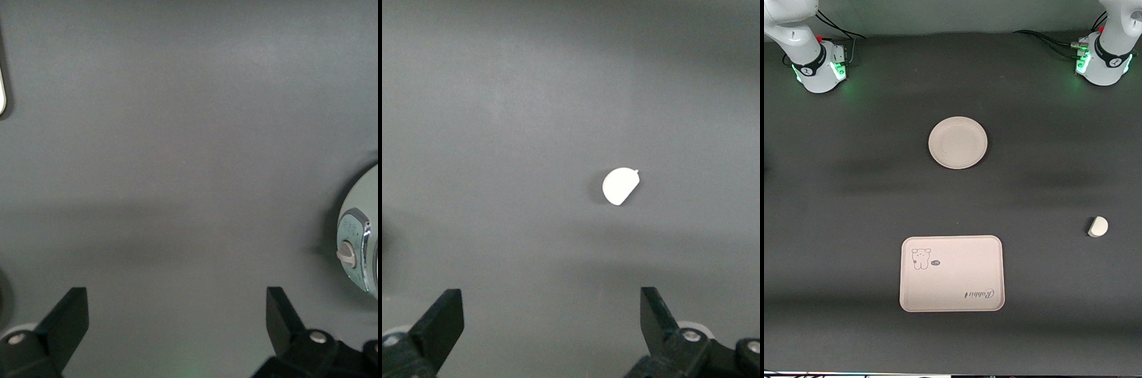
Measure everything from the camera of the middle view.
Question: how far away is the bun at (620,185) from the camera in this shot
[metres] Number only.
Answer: 0.486

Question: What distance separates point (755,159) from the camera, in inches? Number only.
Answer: 19.9

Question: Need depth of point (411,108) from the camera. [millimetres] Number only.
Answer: 504

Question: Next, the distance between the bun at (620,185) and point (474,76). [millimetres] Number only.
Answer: 295

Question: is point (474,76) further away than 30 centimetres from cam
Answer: Yes

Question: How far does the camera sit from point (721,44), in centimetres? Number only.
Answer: 48.2

